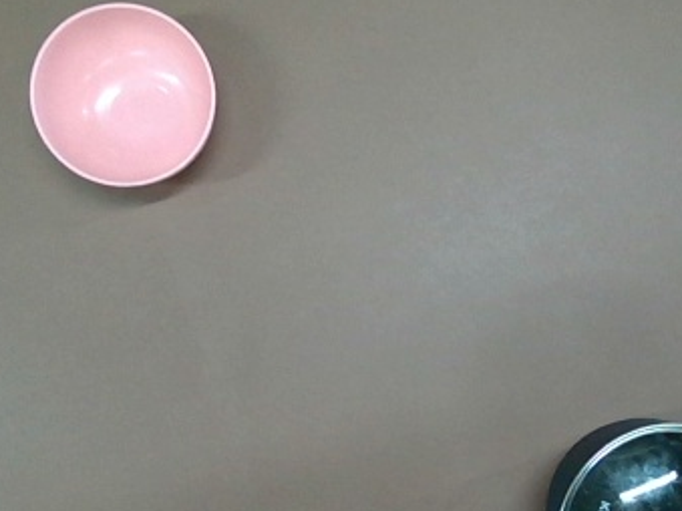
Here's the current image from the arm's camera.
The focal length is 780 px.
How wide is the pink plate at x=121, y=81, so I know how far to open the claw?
5.4in.

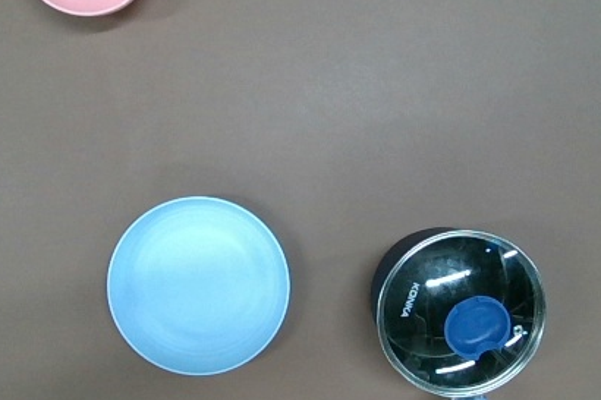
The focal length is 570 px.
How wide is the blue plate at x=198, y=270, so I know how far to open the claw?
7.9in.

